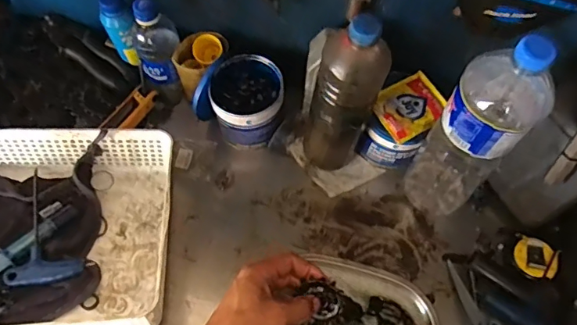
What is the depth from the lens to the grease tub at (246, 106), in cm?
69.2
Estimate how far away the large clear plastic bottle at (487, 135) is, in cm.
54.9
